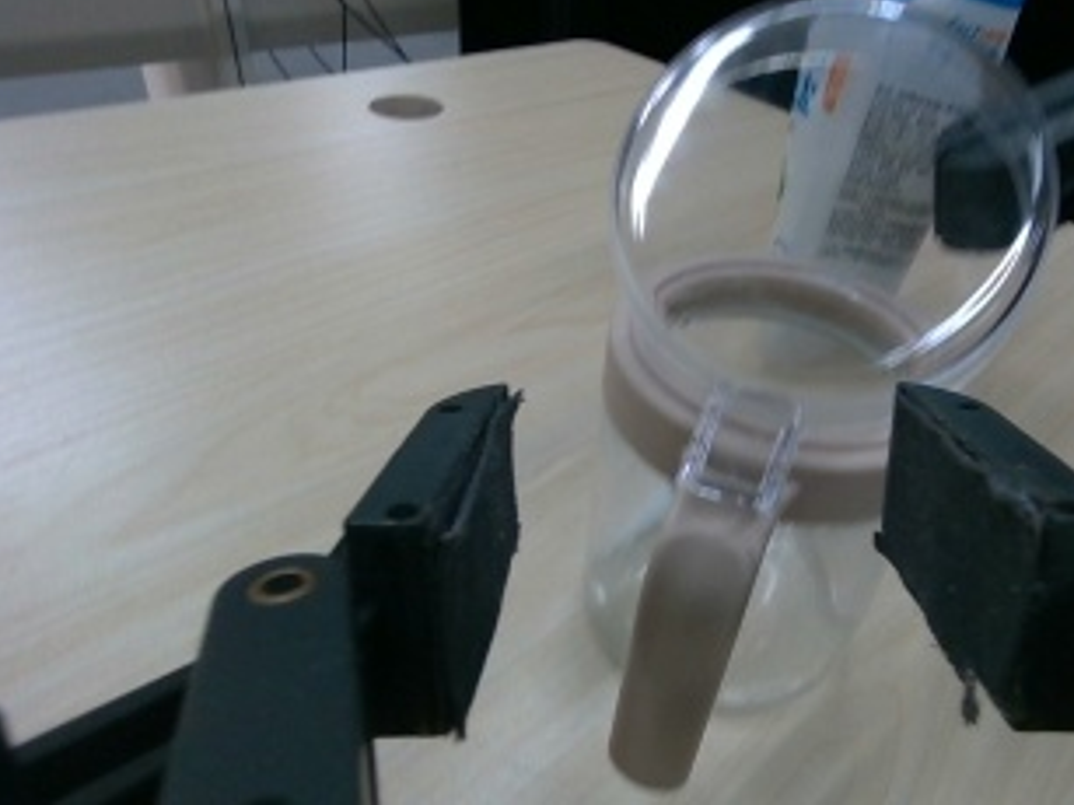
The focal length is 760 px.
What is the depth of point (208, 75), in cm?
152.2
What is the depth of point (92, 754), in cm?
6.3
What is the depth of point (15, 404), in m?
0.257
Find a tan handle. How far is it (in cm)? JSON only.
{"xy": [743, 446], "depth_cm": 12.9}
